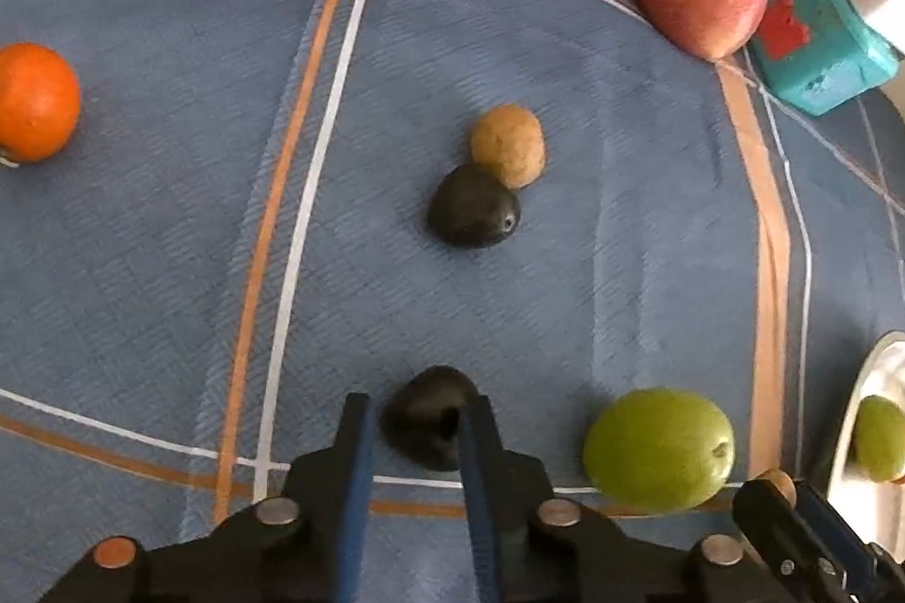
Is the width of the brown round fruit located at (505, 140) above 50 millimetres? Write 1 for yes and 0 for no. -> 0
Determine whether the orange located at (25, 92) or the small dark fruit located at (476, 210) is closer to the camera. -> orange
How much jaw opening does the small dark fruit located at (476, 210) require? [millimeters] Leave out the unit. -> 25
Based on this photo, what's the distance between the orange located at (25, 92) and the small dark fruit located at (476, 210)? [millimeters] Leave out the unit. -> 131
